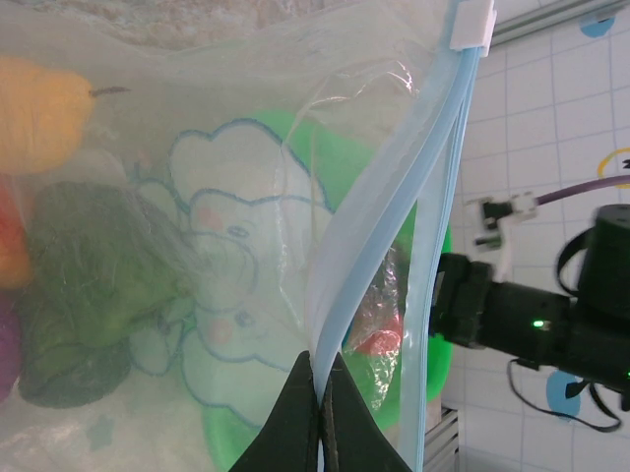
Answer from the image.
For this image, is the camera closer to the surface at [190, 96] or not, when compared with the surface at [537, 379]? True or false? true
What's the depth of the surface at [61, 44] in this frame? 26.1 centimetres
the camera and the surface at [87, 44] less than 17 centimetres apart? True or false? false
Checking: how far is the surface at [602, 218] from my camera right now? 24.0 centimetres
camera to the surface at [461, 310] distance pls 28.1 centimetres
